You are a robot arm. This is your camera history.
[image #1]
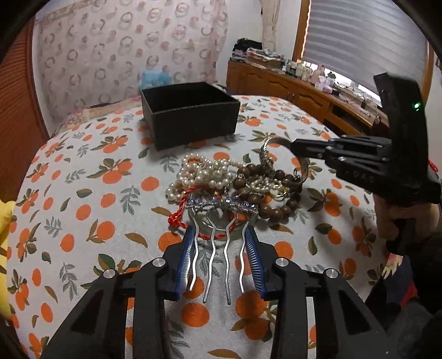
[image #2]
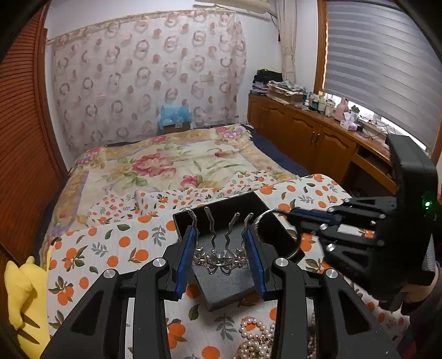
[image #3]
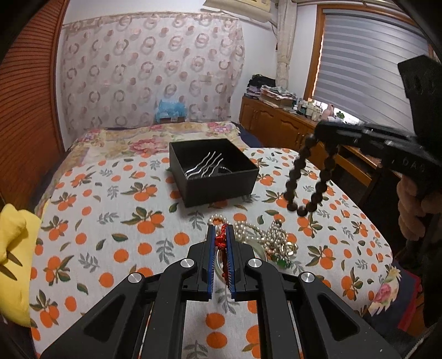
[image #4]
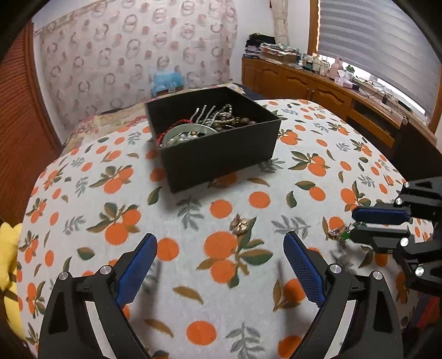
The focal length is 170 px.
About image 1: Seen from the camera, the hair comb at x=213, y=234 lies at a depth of 5.8 in.
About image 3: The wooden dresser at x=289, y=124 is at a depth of 60.3 in.
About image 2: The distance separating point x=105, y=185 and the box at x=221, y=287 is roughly 35.4 in.
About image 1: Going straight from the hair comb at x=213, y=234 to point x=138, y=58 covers 83.8 in.
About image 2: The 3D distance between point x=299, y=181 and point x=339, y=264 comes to 12.1 in.
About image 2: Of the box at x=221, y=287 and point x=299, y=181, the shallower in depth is the box at x=221, y=287.
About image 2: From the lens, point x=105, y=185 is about 30.7 in away.
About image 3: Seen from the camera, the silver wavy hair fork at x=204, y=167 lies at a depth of 14.3 in.
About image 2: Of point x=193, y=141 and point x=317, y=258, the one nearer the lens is point x=317, y=258.
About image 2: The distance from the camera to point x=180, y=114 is 70.0 in.
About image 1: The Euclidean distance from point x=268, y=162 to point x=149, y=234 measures 5.9 in.
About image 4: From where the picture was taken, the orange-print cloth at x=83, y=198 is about 6.4 in away.
